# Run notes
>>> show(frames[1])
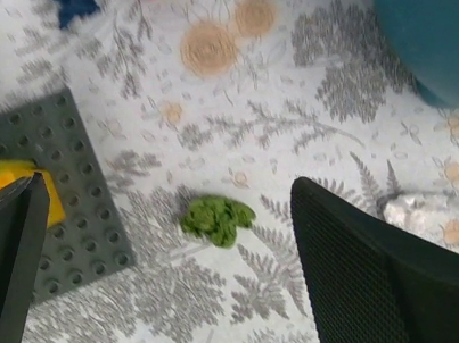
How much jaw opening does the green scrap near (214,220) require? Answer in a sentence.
That'd be about 0.037 m.
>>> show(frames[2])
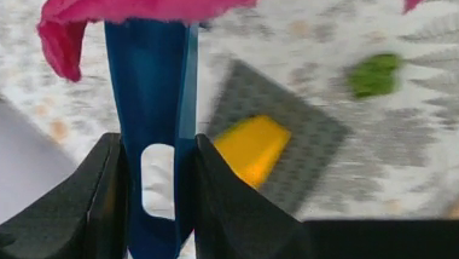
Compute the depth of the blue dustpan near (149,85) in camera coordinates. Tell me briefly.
About 0.125 m from the camera.
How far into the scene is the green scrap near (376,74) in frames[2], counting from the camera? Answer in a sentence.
It's 0.431 m away.
